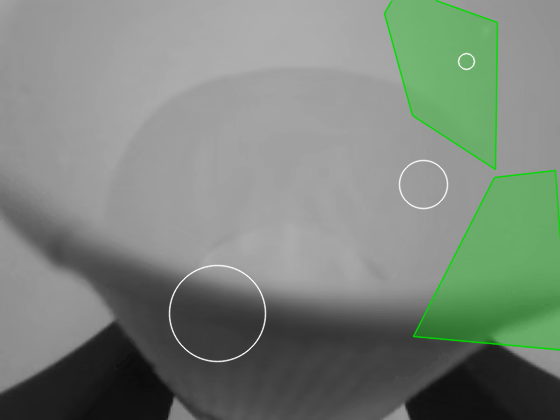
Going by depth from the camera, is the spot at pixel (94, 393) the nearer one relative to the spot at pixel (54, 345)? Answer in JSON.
{"value": true}
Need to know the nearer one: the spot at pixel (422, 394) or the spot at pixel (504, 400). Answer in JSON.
{"value": "spot at pixel (504, 400)"}
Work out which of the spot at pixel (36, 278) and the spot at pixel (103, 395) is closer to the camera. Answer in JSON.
{"value": "spot at pixel (103, 395)"}
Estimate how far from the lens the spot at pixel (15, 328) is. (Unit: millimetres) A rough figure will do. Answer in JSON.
{"value_mm": 212}
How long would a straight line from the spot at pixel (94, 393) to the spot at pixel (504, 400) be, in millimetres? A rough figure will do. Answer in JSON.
{"value_mm": 62}
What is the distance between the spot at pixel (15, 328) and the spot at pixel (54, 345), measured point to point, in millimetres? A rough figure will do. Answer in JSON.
{"value_mm": 23}
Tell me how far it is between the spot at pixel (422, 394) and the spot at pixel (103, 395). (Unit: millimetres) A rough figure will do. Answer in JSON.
{"value_mm": 63}
